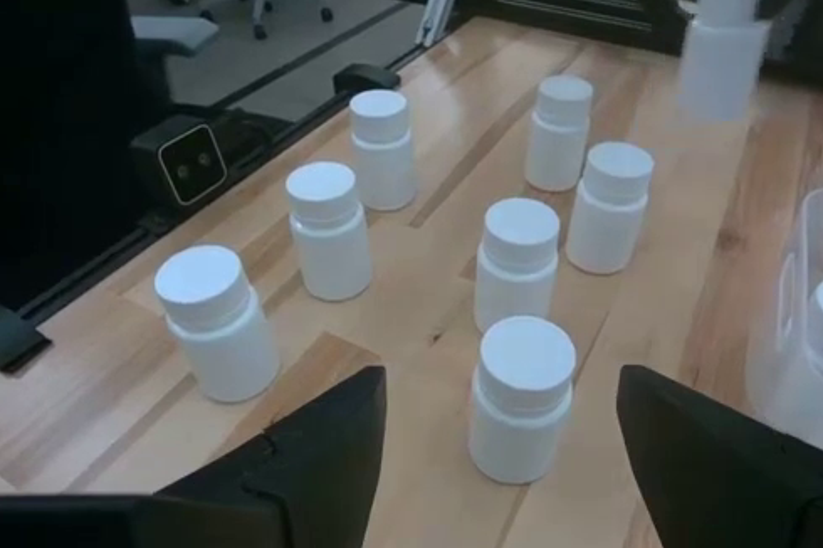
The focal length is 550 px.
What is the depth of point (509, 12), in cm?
62.5
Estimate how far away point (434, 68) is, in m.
0.538
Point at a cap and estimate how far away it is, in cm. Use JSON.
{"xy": [526, 348], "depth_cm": 20.4}
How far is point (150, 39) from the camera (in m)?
0.815
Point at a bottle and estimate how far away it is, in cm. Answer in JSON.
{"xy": [217, 323], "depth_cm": 23.1}
